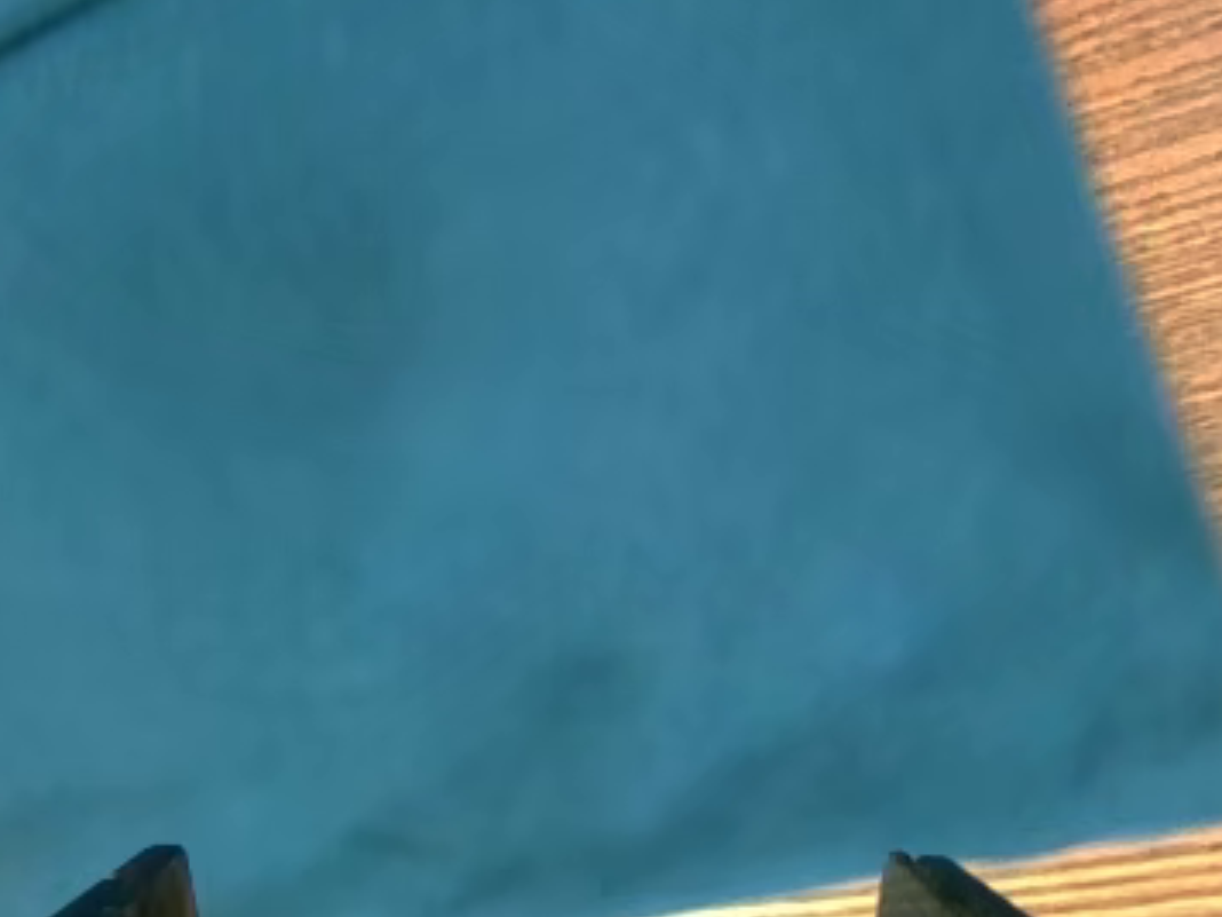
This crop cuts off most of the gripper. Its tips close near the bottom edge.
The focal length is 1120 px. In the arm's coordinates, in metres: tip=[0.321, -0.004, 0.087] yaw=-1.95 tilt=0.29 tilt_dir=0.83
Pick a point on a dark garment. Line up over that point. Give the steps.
Dark garment: pixel (317, 393)
Where the gripper would land: (727, 526)
Error right in the picture ≈ -0.074 m
Error up in the picture ≈ 0.017 m
Picture right, in the arm's axes = (cos(yaw), sin(yaw)) = (cos(-1.95), sin(-1.95)) = (-0.370, -0.929)
Picture up, in the arm's axes = (-sin(yaw), cos(yaw)) = (0.929, -0.370)
Move = error right × picture right + error up × picture up = -0.074 × (-0.370, -0.929) + 0.017 × (0.929, -0.370) = (0.043, 0.062) m
Goal = tip + move = (0.321, -0.004) + (0.043, 0.062) = (0.364, 0.058) m
Distance to move = √(0.043² + 0.062²) = 0.075 m
Lined up before moving (within 0.02 m)? 0.075 ≥ 0.02, so no
